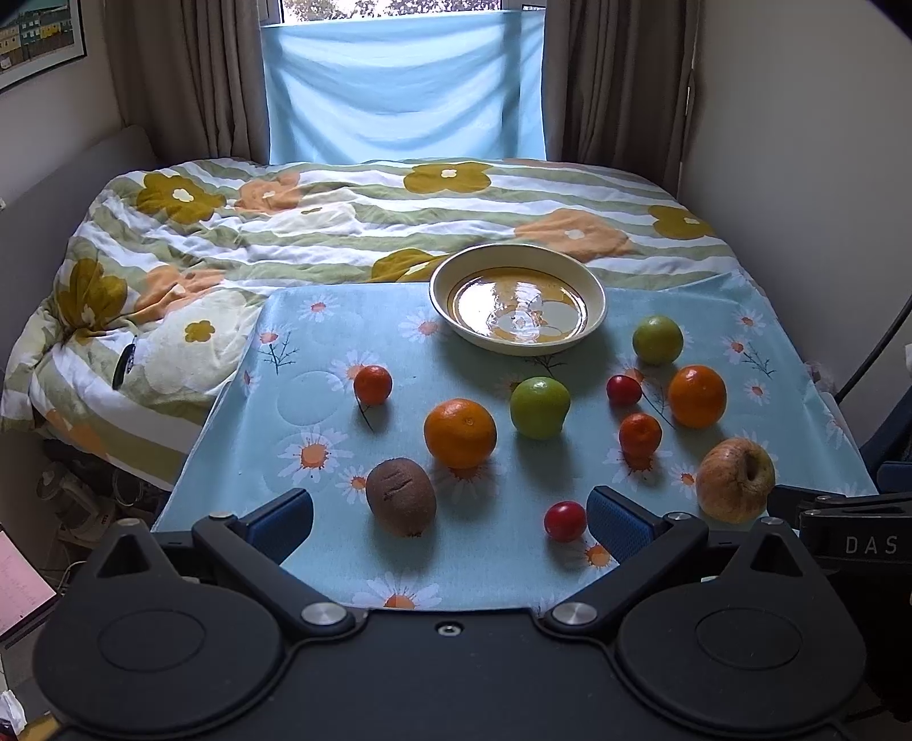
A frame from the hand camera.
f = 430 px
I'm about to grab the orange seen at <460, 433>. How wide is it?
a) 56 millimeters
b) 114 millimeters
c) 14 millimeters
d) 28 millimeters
a) 56 millimeters
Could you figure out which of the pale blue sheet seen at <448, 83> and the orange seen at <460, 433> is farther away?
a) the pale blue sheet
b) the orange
a) the pale blue sheet
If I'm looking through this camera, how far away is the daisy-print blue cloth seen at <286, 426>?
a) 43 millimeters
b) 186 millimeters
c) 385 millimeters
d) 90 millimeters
c) 385 millimeters
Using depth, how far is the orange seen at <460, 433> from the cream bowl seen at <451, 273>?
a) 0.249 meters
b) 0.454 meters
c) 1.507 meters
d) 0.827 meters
a) 0.249 meters
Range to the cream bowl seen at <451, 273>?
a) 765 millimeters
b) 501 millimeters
b) 501 millimeters
